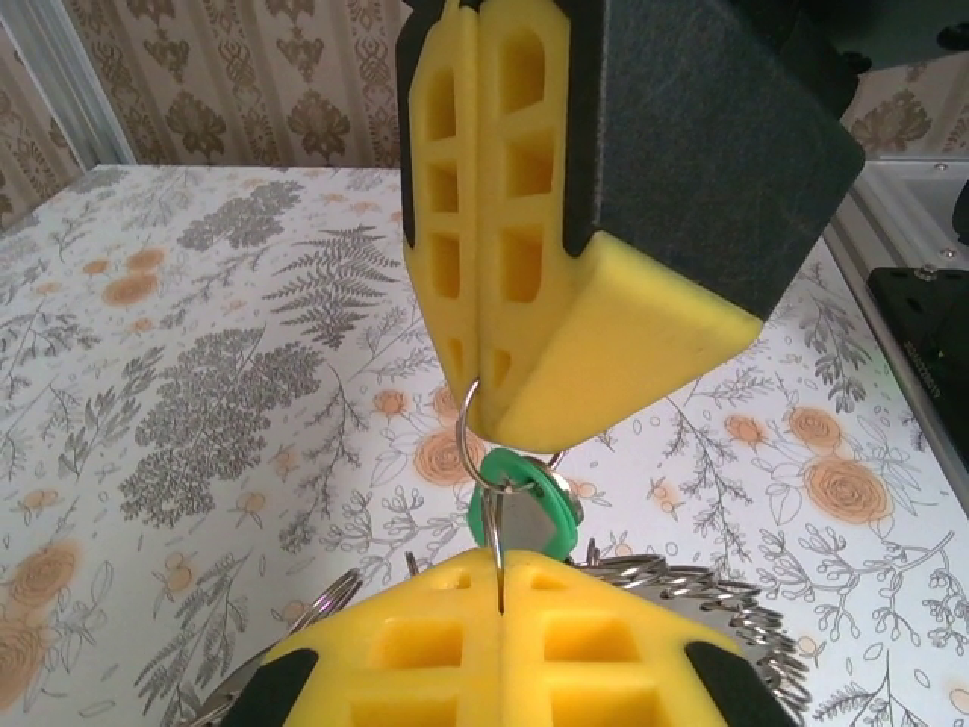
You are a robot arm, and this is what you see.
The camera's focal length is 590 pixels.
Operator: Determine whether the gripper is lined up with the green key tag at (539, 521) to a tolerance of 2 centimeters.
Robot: Yes
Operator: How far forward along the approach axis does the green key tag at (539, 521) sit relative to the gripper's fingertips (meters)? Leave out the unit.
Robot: 0.014
